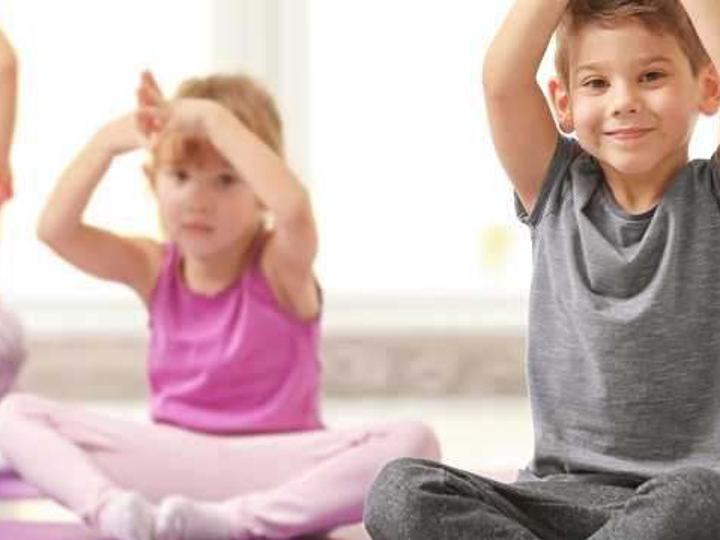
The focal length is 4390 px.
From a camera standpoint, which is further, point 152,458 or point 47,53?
point 47,53

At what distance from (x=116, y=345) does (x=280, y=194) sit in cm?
326

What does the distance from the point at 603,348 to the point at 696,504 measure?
1.09 feet

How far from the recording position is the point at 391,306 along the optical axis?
859cm

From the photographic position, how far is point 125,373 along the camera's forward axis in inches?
313

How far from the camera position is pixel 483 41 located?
8.70 m

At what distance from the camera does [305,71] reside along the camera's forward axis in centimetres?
852

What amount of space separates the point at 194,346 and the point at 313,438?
189mm

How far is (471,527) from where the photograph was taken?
3.62 m

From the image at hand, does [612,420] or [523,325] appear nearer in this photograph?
[612,420]

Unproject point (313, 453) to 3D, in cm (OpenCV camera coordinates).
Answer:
(-5, 20, 487)

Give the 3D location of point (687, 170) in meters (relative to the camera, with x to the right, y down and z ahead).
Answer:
(0.28, -0.09, 3.77)

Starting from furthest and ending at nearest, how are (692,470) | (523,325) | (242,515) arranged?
1. (523,325)
2. (242,515)
3. (692,470)

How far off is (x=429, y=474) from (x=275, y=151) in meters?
1.37

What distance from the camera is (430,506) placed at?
3625mm

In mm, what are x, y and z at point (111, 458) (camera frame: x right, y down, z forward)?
(-277, 210, 4901)

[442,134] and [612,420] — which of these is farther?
[442,134]

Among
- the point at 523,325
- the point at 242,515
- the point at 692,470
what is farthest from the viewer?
the point at 523,325

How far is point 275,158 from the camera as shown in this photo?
188 inches

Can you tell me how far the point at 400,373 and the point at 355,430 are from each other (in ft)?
10.1

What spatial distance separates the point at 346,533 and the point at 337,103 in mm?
3799

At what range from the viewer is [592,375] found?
3744 mm

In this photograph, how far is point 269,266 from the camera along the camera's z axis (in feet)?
16.4
